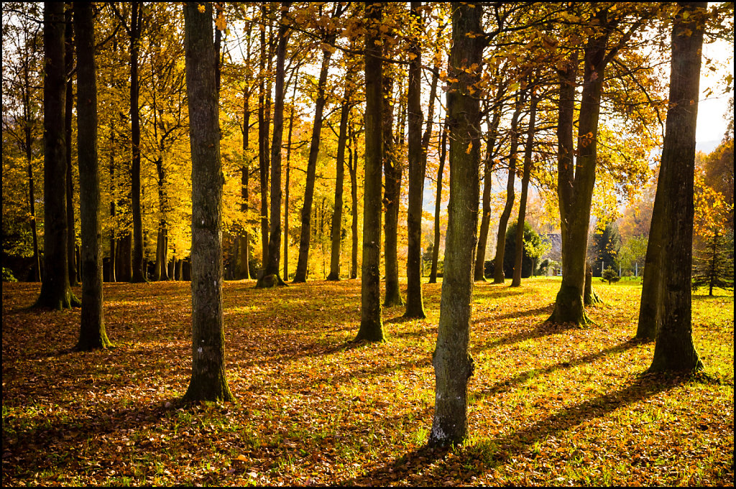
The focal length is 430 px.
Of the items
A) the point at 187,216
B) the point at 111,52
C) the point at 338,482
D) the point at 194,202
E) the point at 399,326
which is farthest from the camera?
the point at 187,216

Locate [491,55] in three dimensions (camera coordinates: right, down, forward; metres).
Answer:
(1.47, -2.24, 5.13)

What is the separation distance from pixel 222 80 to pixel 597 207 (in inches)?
646

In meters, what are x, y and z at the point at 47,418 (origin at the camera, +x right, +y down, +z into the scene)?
(-3.93, 2.15, 5.32)

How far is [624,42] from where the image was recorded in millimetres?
7363

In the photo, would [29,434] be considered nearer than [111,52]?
Yes

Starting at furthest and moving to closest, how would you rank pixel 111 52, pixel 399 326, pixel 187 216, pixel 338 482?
pixel 187 216
pixel 111 52
pixel 399 326
pixel 338 482

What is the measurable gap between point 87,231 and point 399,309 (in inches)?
345

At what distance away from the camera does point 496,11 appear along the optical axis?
4.49 metres

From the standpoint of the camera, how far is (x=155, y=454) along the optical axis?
4699mm

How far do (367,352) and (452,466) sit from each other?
15.1 feet

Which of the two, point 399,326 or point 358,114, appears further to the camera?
point 358,114

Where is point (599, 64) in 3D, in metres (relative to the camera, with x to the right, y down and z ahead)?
(5.96, -4.62, 11.13)

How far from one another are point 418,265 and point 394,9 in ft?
23.7

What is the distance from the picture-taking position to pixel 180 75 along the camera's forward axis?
62.1 feet

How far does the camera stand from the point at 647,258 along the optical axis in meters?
9.98

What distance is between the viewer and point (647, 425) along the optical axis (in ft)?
18.9

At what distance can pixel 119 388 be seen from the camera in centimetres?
646

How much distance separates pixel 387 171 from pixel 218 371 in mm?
16424

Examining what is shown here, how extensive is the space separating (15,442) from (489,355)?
7899mm

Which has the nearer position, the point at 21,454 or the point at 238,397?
the point at 21,454

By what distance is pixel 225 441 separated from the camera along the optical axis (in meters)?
5.11

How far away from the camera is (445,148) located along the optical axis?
22750mm
